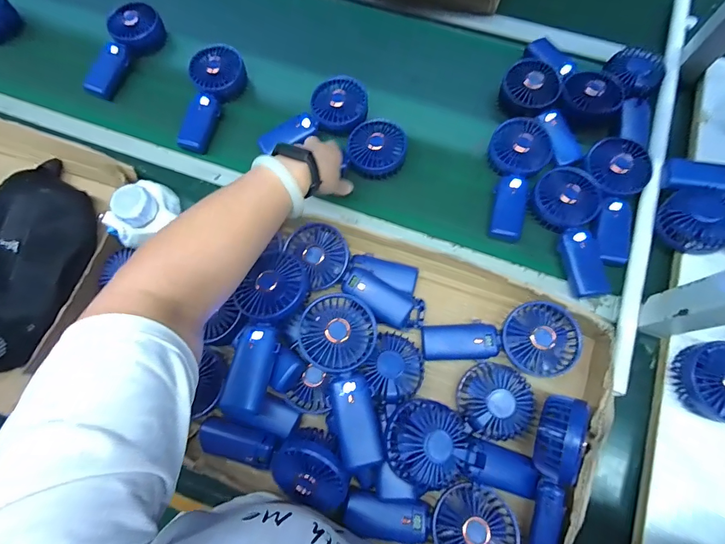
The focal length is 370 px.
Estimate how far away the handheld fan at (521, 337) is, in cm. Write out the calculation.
Edges: (421, 338), (582, 338)
Real span ≈ 19.8 cm
Span in the image = 582 - 421 = 161 px
Distance = focal length × real span / span in the image = 370 × 19.8 / 161 = 45.5 cm
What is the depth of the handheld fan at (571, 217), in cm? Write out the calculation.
Edges: (551, 169), (610, 292)
Real span ≈ 18.6 cm
Span in the image = √((610 - 551)² + (292 - 169)²) = 136 px
Distance = focal length × real span / span in the image = 370 × 18.6 / 136 = 50.6 cm
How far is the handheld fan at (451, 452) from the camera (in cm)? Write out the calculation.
Edges: (394, 412), (532, 498)
Real span ≈ 17.8 cm
Span in the image = √((532 - 394)² + (498 - 412)²) = 163 px
Distance = focal length × real span / span in the image = 370 × 17.8 / 163 = 40.4 cm
